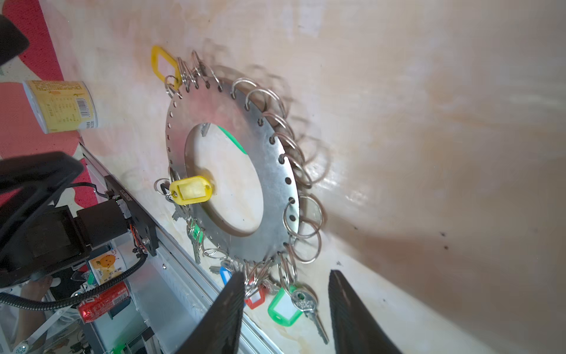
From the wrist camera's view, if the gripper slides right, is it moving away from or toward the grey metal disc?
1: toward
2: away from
2
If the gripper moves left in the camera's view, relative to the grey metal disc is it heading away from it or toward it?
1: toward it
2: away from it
1
